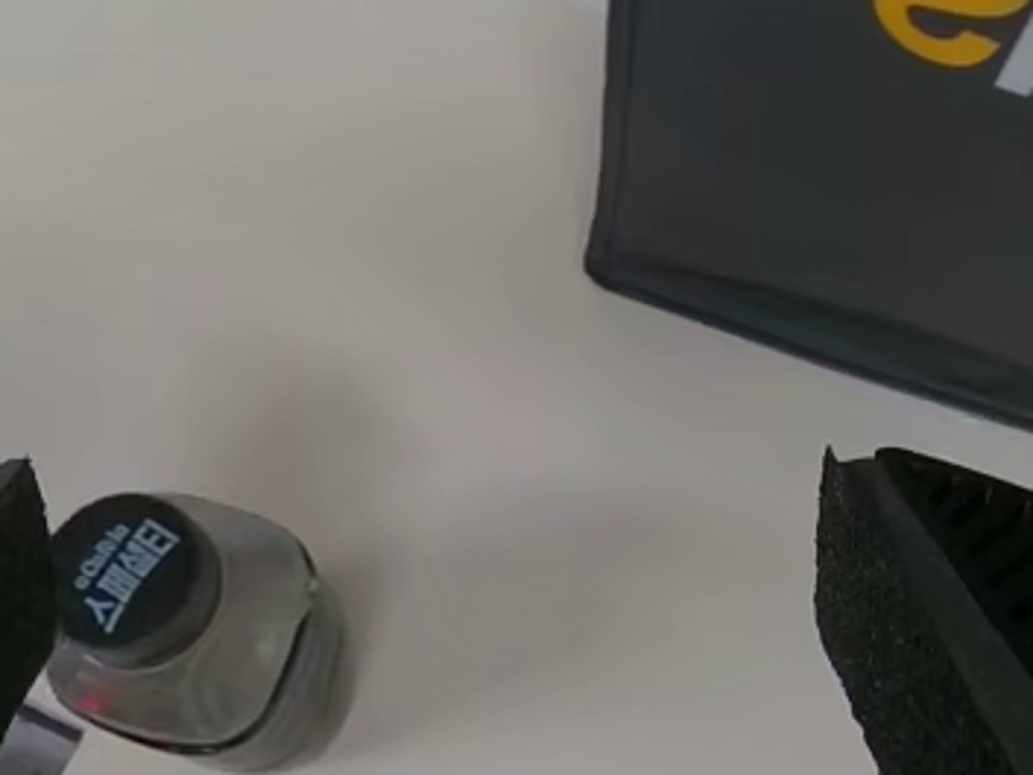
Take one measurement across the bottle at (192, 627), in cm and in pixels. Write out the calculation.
Real size ≈ 6.6 cm
Edge pixels: (160, 751), (225, 504)
Size in the image = √((225 - 160)² + (751 - 504)²) = 255 px
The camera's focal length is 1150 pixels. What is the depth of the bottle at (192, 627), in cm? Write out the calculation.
Distance from the camera = focal length · real size / size in the image = 1150 · 6.6 / 255 = 29.8 cm
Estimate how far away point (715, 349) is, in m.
0.47
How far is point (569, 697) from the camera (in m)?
0.41
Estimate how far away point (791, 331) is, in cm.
45.0
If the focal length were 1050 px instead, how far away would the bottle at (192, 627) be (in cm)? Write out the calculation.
Distance from the camera = focal length · real size / size in the image = 1050 · 6.6 / 255 = 27.2 cm
